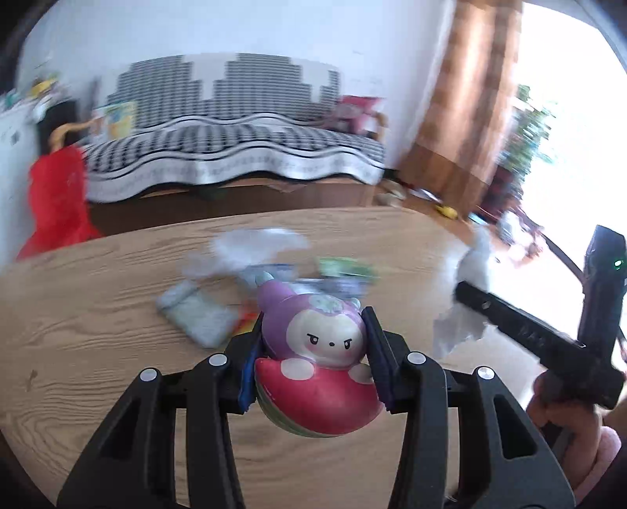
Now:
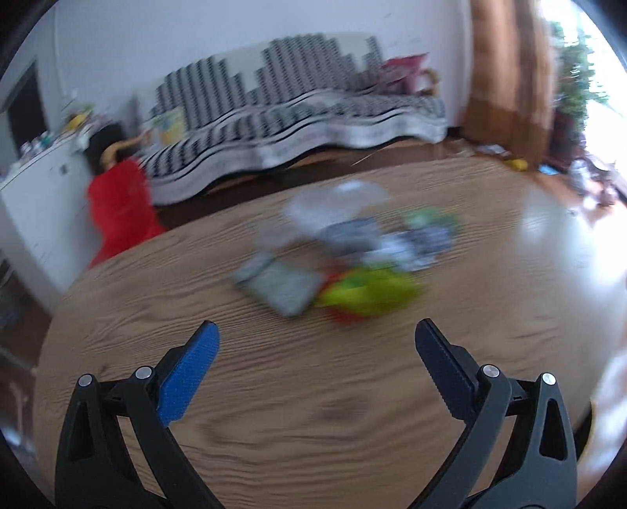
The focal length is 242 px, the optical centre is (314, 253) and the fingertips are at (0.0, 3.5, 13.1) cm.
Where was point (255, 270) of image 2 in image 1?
[178, 298]
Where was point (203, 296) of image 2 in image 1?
[130, 315]
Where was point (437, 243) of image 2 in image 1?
[348, 293]
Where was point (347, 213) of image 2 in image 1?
[269, 254]
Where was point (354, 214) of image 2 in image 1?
[275, 258]
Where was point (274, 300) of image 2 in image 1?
[193, 331]
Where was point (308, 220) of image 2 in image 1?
[232, 257]
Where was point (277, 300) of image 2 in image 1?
[196, 331]
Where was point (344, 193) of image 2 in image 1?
[268, 236]
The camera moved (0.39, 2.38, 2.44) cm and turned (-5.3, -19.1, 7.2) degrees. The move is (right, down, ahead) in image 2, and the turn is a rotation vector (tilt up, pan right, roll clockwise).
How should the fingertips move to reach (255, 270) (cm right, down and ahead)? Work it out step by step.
In image 1: (178, 298)
Lens distortion: too large to triangulate
Estimated depth ≈ 28.3 cm
Right of the camera ≈ -7.1 cm
Down from the camera ≈ 2.0 cm
Offset = (right, down, depth) - fingertips = (-7.1, 2.0, 28.3) - (0.0, 3.5, 13.1) = (-7.1, -1.5, 15.2) cm
Between the fingers? no
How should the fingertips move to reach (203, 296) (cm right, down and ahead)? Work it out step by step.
In image 1: (130, 315)
Lens distortion: too large to triangulate
Estimated depth ≈ 28.3 cm
Right of the camera ≈ -14.2 cm
Down from the camera ≈ 5.5 cm
Offset = (right, down, depth) - fingertips = (-14.2, 5.5, 28.3) - (0.0, 3.5, 13.1) = (-14.2, 2.0, 15.2) cm
Between the fingers? no
